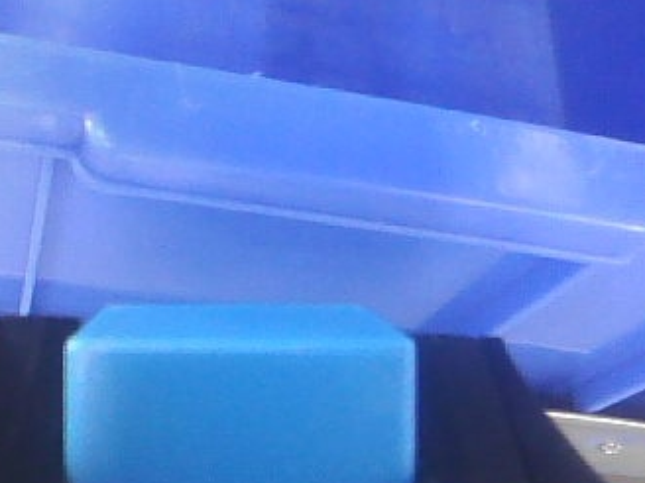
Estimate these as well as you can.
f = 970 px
Report the depth value at the point at [311, 374].
A. 43.2 centimetres
B. 9.5 centimetres
C. 20.3 centimetres
D. 4.5 centimetres
B
How far does the point at [311, 44] lie from the point of view of this shot?
A. 42.2 centimetres
B. 26.5 centimetres
C. 107.5 centimetres
D. 67.4 centimetres
A
Determine whether the point at [317, 103] is positioned at a distance of less than 9.4 centimetres from the camera.
A. Yes
B. No
B
Is the point at [490, 324] out past 15 centimetres from the camera?
A. No
B. Yes
B
Is the point at [213, 334] nearer to the point the photo was taken from than the point at [258, 268]?
A. Yes
B. No
A
For this image, determine the depth of the point at [209, 146].
A. 18.3 centimetres
B. 10.1 centimetres
A
how far apart the point at [209, 146] and the point at [311, 374]
A. 3.9 centimetres
B. 15.0 centimetres
C. 6.1 centimetres
D. 9.5 centimetres
D
